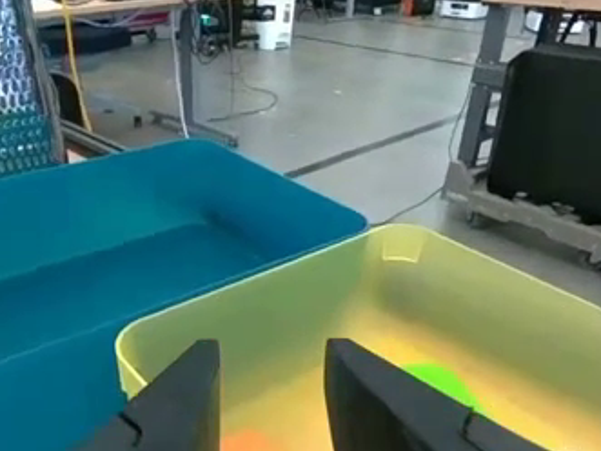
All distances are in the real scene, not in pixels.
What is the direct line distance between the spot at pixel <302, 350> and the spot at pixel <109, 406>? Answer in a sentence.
The straight-line distance between the spot at pixel <302, 350> and the spot at pixel <109, 406> is 0.10 m.
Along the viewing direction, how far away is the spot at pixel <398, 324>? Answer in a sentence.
The photo places the spot at pixel <398, 324> at a depth of 0.34 m.
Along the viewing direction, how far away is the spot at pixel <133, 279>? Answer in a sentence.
The distance between the camera and the spot at pixel <133, 279> comes out to 0.38 m.
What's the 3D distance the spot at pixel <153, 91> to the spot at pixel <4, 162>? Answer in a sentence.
The segment joining the spot at pixel <153, 91> and the spot at pixel <4, 162> has a length of 3.20 m.
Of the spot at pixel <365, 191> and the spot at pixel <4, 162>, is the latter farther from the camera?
no
